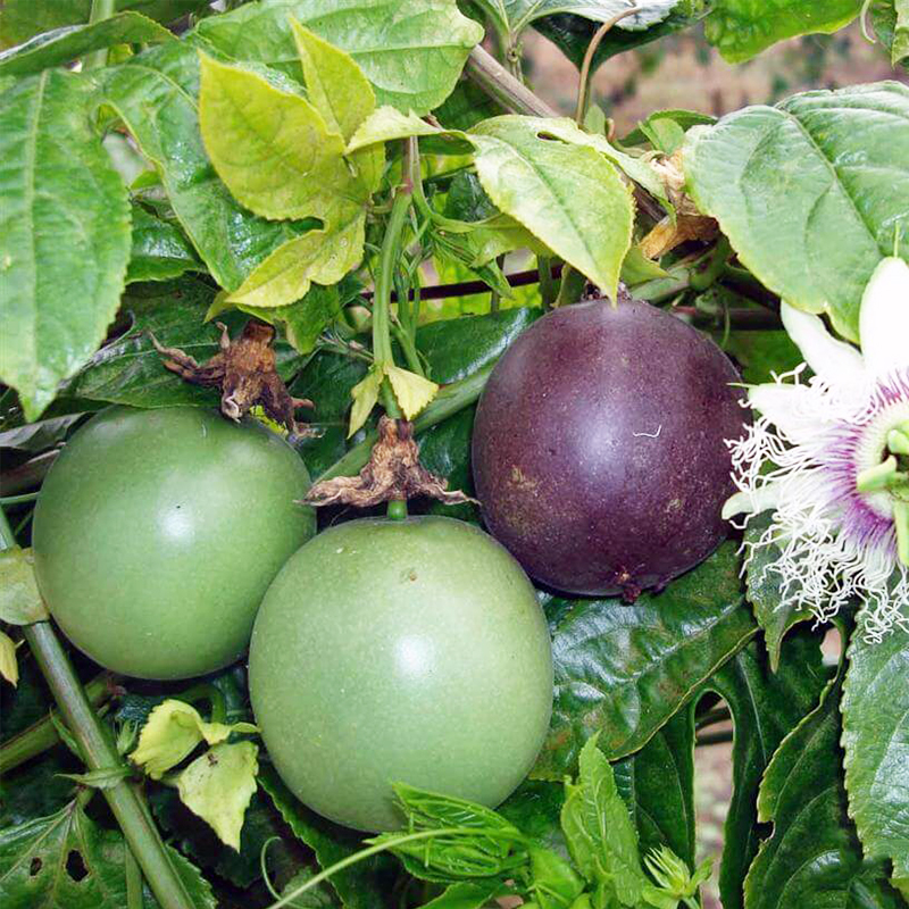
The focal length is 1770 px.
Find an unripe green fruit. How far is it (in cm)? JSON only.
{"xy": [401, 667], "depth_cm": 32.1}
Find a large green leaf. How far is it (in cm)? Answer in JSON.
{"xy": [186, 161], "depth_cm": 32.2}
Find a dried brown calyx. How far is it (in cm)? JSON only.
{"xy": [388, 474], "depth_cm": 34.9}
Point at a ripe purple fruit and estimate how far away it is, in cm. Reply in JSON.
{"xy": [607, 448], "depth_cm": 33.3}
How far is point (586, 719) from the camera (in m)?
0.38
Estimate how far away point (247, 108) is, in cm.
30.3
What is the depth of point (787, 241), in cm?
31.6
